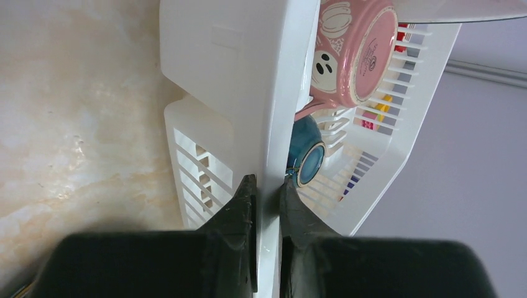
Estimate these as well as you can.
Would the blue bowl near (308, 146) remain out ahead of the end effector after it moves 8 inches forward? no
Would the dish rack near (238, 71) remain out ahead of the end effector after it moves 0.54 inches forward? yes
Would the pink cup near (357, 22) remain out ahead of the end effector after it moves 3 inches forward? yes
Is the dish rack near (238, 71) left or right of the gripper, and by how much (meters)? Best guess: 0.014 meters to the left.
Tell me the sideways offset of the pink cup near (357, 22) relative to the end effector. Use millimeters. It comes to 61 millimeters to the right.
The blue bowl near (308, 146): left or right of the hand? Right, that's it.
